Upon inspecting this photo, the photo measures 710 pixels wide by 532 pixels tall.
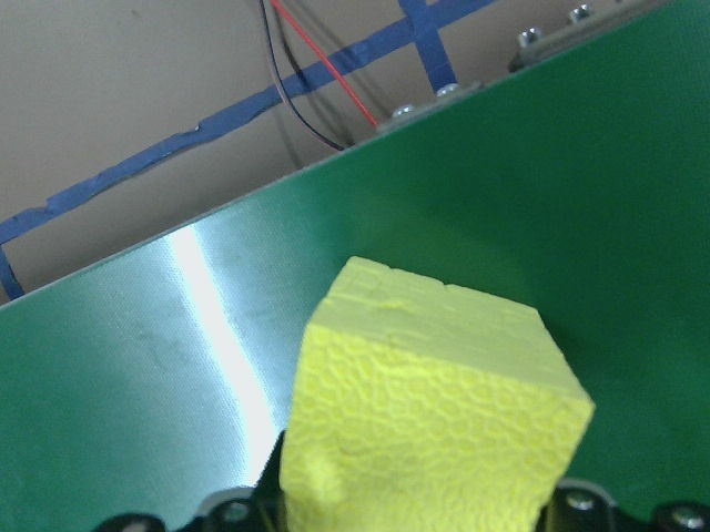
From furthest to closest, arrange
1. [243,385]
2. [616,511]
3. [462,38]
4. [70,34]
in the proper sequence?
[70,34] → [462,38] → [243,385] → [616,511]

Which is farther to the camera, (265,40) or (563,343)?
(265,40)

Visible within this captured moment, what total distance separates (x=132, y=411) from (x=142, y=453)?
17 mm

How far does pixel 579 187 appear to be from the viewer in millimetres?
146

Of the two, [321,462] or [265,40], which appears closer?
[321,462]

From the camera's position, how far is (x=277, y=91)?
22.4 cm

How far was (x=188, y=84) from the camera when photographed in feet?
0.75

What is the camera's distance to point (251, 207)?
0.527ft

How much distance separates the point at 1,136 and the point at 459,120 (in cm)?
22.9

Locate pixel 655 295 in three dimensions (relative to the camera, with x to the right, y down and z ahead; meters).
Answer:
(0.086, 0.009, 0.149)

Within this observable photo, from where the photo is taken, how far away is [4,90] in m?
0.24

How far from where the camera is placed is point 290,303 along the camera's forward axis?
0.17 metres

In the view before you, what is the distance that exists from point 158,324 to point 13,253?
14.1 cm

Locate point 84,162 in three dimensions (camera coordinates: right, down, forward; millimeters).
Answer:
(-131, -49, 245)

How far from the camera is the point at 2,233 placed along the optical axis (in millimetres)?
260

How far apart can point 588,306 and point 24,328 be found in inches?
7.51

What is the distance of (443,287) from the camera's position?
152 mm
